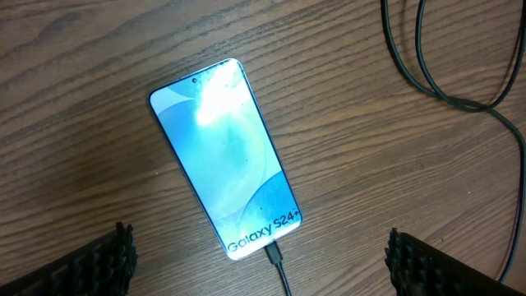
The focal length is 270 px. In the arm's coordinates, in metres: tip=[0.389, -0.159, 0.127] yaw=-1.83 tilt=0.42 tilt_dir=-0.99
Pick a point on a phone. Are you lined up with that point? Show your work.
Phone: pixel (205, 109)
Spot straight below the gripper: (218, 168)
Offset right in the image ≈ -0.009 m
Offset up in the image ≈ 0.046 m
Image right, in the arm's axes = (cos(yaw), sin(yaw)) = (cos(-1.83), sin(-1.83)) = (-0.256, -0.967)
Image up, in the arm's axes = (-sin(yaw), cos(yaw)) = (0.967, -0.256)
Move = offset right × image right + offset up × image up = -0.009 × (-0.256, -0.967) + 0.046 × (0.967, -0.256) = (0.047, -0.003) m
New position = tip + move = (0.389, -0.159) + (0.047, -0.003) = (0.436, -0.162) m
Distance to move = √(0.047² + (-0.003)²) = 0.047 m
Lined up (within 0.02 m)? 0.047 ≥ 0.02, so no
